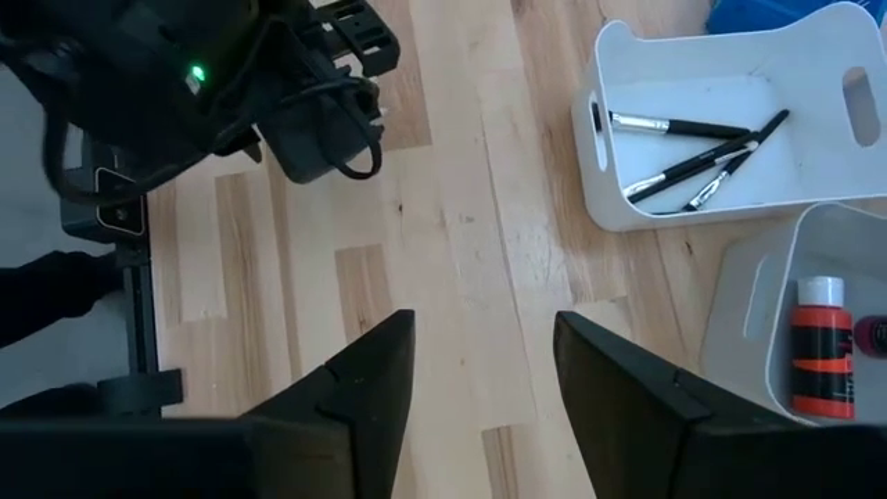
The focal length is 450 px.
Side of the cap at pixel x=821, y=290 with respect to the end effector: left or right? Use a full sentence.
From the hand's current position, the cap at pixel x=821, y=290 is to the right.
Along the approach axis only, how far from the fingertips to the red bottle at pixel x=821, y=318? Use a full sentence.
Ignoring sideways offset, the red bottle at pixel x=821, y=318 is ahead of the fingertips along the gripper's pointing direction by 0.190 m.
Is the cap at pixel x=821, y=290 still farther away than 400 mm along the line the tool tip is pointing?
No
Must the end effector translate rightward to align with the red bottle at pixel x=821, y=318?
Yes
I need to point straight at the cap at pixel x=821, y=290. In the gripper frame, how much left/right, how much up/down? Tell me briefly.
Shift 0.266 m to the right and 0.086 m down.
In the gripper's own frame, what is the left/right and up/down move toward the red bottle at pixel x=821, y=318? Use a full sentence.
It's 0.262 m to the right and 0.102 m down in the gripper's frame.
